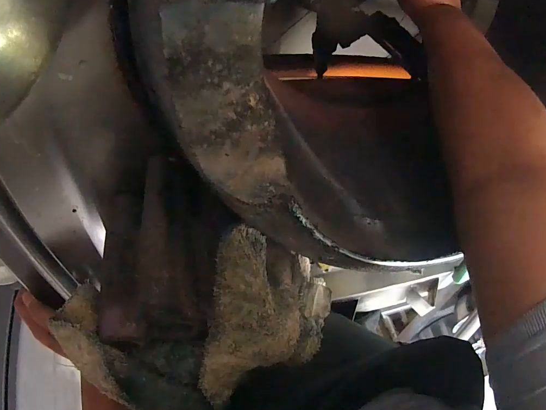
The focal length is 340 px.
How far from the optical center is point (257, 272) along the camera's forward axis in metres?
0.206

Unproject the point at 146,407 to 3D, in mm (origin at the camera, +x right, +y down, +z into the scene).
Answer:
(-85, 132, 179)

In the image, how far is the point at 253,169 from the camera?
158mm

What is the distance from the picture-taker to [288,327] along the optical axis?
0.657 feet

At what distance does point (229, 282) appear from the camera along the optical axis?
0.609ft

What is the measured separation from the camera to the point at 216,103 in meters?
0.133

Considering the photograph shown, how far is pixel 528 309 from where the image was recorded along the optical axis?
0.456 ft

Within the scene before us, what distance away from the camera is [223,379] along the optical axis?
0.199 m

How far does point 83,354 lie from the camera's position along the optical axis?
169 mm

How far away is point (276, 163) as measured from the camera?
16.0cm
